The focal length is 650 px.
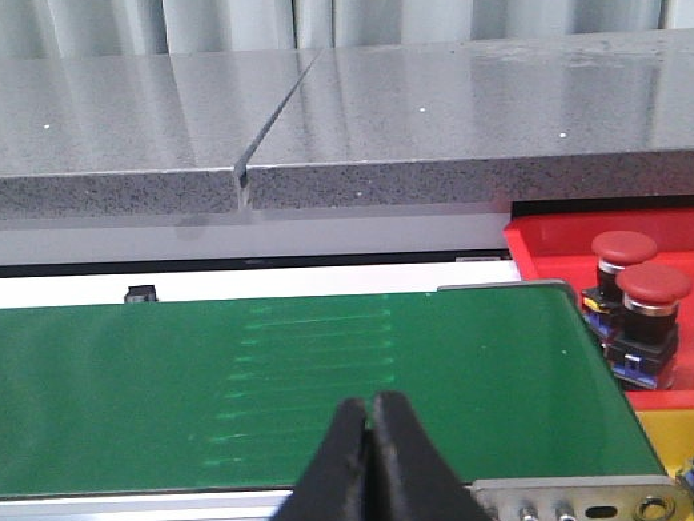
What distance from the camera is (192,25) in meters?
1.104

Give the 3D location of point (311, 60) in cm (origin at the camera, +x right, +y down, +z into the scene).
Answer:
(-5.3, -29.5, 97.6)

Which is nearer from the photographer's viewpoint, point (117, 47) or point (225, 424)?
point (225, 424)

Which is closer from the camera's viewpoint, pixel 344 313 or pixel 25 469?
pixel 25 469

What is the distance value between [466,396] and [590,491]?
0.068 metres

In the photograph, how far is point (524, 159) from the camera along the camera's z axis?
0.512 metres

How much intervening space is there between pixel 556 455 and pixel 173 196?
1.253 feet

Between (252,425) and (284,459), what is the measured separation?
2.6cm

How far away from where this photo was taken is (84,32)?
3.729 ft

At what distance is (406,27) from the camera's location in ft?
3.559

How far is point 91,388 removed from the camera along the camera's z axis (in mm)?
320

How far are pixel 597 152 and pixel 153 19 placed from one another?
86.0 centimetres

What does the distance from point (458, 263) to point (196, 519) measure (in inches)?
14.13

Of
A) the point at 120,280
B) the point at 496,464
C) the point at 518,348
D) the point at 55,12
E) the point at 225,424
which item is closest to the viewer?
the point at 496,464

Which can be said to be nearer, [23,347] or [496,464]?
[496,464]

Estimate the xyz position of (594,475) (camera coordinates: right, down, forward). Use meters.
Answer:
(0.094, 0.082, 0.248)

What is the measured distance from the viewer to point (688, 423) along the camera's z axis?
0.334m

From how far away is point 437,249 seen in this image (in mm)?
573

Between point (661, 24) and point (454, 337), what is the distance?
957 mm

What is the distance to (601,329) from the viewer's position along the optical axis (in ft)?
1.373

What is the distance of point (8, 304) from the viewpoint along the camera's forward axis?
21.73 inches

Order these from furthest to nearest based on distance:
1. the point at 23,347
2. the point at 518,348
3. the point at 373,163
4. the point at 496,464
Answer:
the point at 373,163, the point at 23,347, the point at 518,348, the point at 496,464

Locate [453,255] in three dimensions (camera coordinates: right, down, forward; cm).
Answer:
(9.4, -0.5, 57.4)
